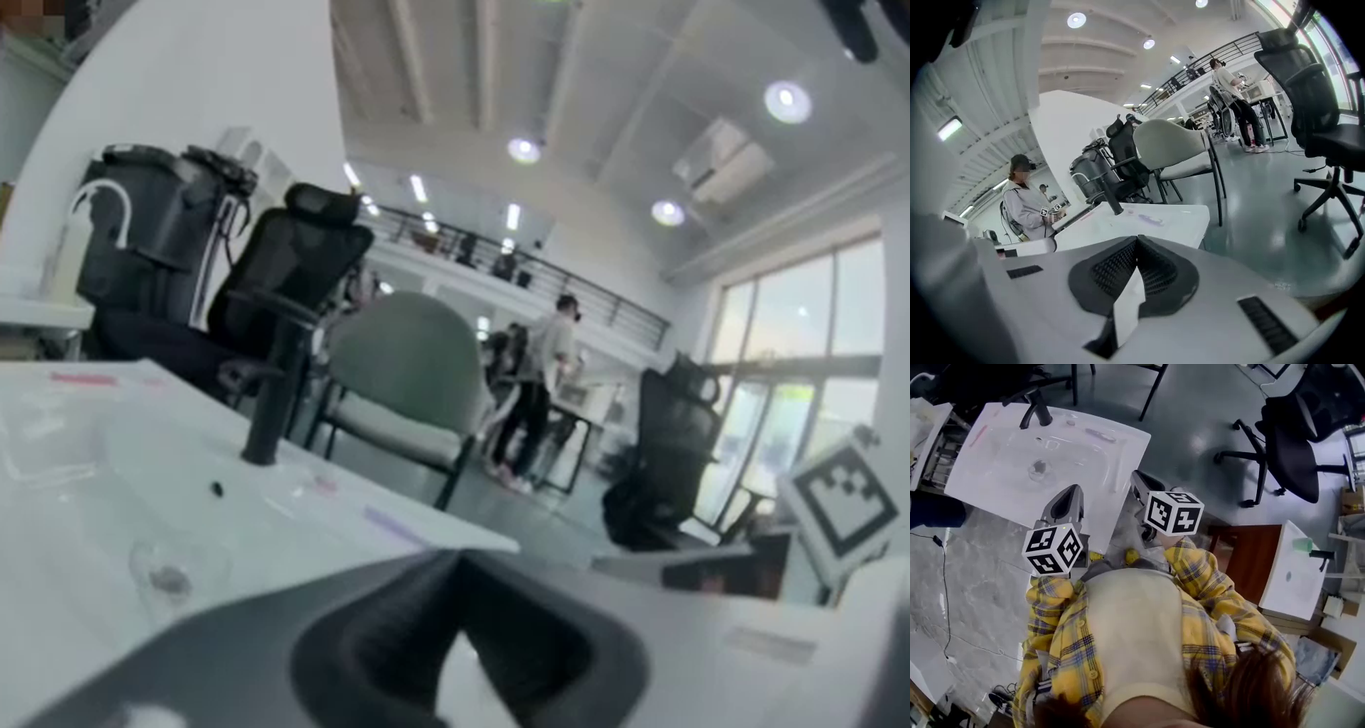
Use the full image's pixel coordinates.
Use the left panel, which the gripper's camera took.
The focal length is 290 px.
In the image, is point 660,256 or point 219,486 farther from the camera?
point 660,256

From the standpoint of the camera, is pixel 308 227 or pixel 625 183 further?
pixel 625 183

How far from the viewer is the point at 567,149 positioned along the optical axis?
17.539 ft

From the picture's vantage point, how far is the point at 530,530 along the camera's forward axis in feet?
4.820

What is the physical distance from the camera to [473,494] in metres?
1.733

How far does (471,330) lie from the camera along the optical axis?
0.641m

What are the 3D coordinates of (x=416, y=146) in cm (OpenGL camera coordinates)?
(-78.6, 457.7, -555.5)

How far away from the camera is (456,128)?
17.838 feet

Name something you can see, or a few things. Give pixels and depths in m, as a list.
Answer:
- faucet [280, 402]: 0.312 m

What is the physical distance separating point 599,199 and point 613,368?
11.423 feet

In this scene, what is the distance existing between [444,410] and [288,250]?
2.735 ft

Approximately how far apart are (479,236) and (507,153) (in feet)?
6.102

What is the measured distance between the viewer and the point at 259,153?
194.0 centimetres

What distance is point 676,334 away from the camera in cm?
498.8

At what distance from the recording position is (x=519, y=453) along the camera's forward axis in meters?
2.207

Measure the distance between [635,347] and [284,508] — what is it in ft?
20.460

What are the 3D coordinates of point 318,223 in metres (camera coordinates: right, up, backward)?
(-0.507, 0.542, -1.024)

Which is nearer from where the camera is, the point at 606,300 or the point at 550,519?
the point at 550,519
